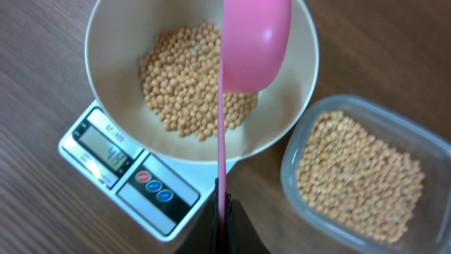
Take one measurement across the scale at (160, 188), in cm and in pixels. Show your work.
Real span ≈ 15.2 cm
Edge pixels: (81, 115), (197, 210)
Span in the image = √((197 - 81)² + (210 - 115)²) = 150 px
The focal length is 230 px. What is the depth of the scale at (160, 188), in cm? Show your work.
Distance from the camera = focal length · real span / span in the image = 230 · 15.2 / 150 = 23.3 cm
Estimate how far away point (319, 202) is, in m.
0.20
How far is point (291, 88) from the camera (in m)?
0.19
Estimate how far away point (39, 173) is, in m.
0.24
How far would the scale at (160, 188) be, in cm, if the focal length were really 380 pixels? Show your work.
Distance from the camera = focal length · real span / span in the image = 380 · 15.2 / 150 = 38.5 cm
